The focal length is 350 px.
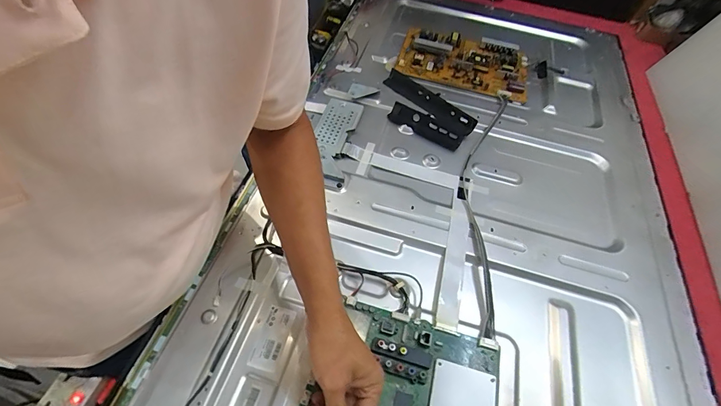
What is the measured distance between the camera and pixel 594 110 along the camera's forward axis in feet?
2.44

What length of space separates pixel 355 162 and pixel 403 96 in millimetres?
192

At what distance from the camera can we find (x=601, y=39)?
881mm

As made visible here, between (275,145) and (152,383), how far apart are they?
306mm

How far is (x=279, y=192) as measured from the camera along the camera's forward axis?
38.4cm

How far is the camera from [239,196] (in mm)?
560

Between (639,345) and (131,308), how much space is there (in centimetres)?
61.0

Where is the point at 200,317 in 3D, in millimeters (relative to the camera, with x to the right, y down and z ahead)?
(-204, 145, 449)

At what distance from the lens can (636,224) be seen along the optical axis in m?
0.59

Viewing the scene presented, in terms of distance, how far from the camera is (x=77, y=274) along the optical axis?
0.839ft

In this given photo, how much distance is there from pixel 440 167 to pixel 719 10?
0.61 m

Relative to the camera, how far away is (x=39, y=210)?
0.21 m

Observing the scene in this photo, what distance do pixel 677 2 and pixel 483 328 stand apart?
1035 mm

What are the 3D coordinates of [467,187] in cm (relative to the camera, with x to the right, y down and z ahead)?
(18.5, -2.7, 61.0)

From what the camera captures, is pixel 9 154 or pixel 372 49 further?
pixel 372 49

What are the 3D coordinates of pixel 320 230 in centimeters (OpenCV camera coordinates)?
(-4.4, 3.0, 38.3)

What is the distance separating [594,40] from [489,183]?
0.57 m

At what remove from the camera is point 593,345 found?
476mm

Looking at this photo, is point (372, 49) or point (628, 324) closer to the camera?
point (628, 324)

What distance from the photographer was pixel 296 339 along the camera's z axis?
1.481 ft

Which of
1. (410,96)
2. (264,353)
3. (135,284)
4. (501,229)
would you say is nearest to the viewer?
(135,284)

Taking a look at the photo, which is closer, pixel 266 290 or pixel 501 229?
pixel 266 290

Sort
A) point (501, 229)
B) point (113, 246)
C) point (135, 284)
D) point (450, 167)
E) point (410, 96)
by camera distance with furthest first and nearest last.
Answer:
1. point (410, 96)
2. point (450, 167)
3. point (501, 229)
4. point (135, 284)
5. point (113, 246)
